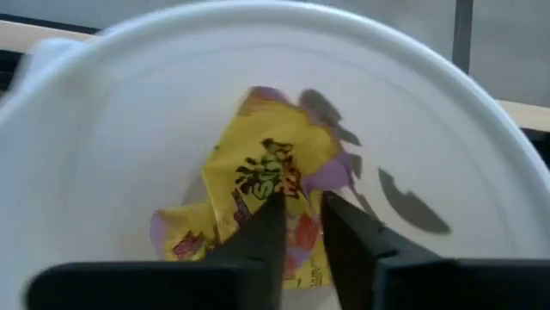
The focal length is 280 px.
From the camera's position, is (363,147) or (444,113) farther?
(363,147)

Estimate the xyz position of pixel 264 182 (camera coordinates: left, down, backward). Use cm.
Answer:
(0.6, 1.0, -10.0)

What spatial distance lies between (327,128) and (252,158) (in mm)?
30

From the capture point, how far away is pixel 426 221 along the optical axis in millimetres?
107

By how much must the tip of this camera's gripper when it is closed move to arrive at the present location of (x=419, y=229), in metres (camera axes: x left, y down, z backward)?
(-0.045, 0.011, -0.002)

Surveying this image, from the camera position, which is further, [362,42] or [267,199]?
[267,199]

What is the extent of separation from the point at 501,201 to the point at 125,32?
0.343 ft

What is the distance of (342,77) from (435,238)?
0.07 meters

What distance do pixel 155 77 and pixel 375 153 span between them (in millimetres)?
87

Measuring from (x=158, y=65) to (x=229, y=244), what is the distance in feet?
0.16

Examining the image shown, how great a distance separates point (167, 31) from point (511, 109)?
218 millimetres

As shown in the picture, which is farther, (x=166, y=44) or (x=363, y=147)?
(x=363, y=147)

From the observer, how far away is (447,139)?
0.08 m

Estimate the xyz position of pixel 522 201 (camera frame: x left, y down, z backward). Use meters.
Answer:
(-0.062, 0.012, -0.071)

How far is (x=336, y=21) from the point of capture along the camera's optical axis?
6.6cm

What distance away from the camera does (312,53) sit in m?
0.08

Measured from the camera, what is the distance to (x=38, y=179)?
0.232 ft

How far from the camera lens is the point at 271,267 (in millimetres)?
62

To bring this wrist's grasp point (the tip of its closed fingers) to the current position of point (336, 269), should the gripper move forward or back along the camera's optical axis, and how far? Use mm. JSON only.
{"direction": "back", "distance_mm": 24}

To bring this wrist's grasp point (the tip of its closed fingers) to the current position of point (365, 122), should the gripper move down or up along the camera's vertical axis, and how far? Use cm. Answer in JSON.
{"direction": "up", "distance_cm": 3.0}

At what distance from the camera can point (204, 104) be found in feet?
0.31

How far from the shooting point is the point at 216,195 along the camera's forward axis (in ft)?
0.32

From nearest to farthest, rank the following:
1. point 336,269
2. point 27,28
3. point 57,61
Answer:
1. point 57,61
2. point 336,269
3. point 27,28

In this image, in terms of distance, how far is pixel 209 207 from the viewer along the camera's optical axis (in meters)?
0.10

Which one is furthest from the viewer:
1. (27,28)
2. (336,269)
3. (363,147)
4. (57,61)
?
(27,28)

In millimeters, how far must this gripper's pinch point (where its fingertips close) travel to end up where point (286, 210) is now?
11

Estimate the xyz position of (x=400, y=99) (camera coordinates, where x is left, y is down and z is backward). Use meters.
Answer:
(-0.035, -0.016, -0.080)
